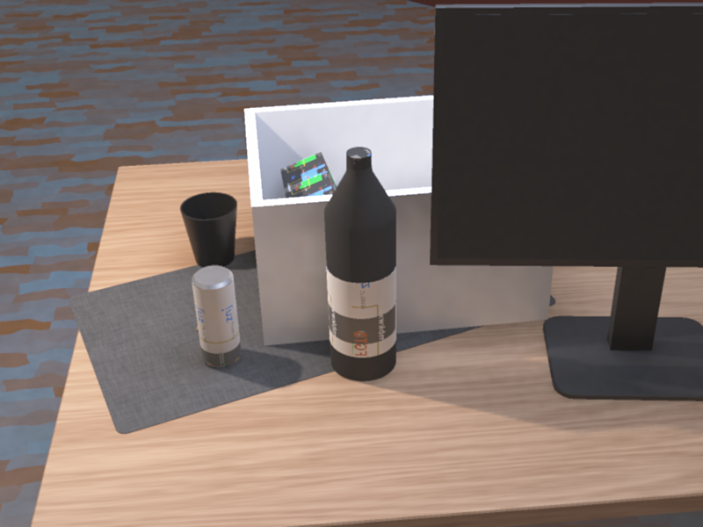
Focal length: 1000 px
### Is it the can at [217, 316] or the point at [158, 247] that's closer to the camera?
That's the can at [217, 316].

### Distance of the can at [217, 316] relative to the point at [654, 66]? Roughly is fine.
It's about 0.6 m.

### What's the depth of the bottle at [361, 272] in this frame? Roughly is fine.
About 1.2 m from the camera.

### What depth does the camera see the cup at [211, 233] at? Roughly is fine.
Around 1.5 m.

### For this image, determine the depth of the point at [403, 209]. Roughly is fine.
1.3 m.

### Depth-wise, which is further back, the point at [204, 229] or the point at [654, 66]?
The point at [204, 229] is farther.

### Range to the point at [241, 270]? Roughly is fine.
The depth is 1.5 m.

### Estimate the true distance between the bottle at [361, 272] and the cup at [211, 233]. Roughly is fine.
About 0.4 m, straight-line.

